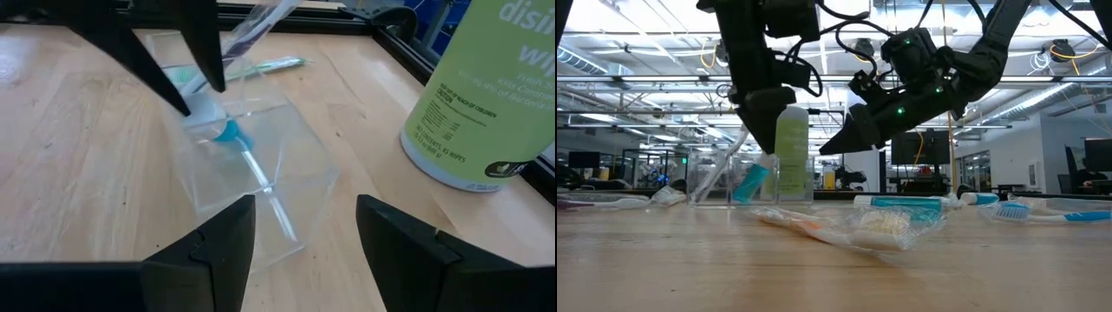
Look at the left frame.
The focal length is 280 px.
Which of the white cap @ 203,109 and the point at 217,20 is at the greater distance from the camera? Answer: white cap @ 203,109
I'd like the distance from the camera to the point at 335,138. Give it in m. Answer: 0.281
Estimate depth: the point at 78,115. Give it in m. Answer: 0.260
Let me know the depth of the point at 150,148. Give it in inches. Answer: 9.5
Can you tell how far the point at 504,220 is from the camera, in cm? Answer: 23.0
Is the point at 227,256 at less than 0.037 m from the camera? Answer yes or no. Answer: no
